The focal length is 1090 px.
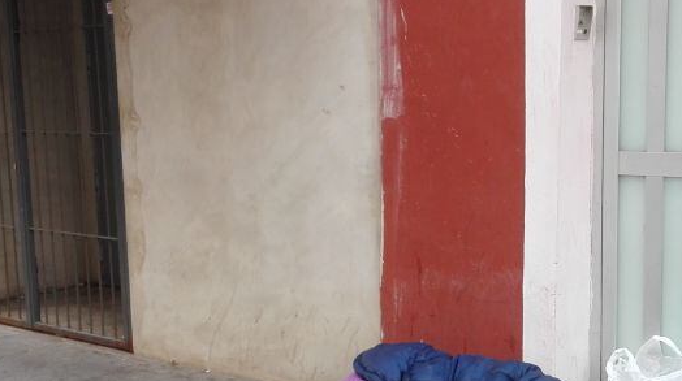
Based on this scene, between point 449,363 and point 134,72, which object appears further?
point 134,72

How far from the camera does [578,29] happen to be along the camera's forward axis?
4.74 meters

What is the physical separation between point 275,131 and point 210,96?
1.87 ft

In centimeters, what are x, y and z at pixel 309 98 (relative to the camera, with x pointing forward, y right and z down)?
(571, -17, -48)

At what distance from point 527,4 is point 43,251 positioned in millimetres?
4933

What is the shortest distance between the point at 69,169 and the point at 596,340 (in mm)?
5160

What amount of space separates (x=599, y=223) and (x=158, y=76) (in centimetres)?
292

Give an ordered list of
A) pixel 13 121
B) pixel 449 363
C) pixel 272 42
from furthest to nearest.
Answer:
pixel 13 121 → pixel 272 42 → pixel 449 363

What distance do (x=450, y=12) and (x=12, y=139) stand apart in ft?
13.5

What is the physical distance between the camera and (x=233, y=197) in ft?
20.3

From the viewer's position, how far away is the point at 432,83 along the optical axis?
5149 mm

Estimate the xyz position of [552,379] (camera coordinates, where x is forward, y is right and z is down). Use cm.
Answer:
(460, 90, 80)

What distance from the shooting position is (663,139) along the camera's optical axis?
4675 mm

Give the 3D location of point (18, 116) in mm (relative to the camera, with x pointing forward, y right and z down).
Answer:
(7728, -2283, -525)

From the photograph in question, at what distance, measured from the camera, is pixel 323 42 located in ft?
18.4

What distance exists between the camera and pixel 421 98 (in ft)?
17.1

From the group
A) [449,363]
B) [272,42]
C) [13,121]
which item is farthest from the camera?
[13,121]

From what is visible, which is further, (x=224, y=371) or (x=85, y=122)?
(x=85, y=122)

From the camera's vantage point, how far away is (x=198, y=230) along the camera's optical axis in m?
6.43

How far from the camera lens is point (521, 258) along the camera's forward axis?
4916mm

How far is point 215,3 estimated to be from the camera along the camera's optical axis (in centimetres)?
615

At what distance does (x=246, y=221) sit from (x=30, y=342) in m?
2.18

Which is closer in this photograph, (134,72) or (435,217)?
(435,217)
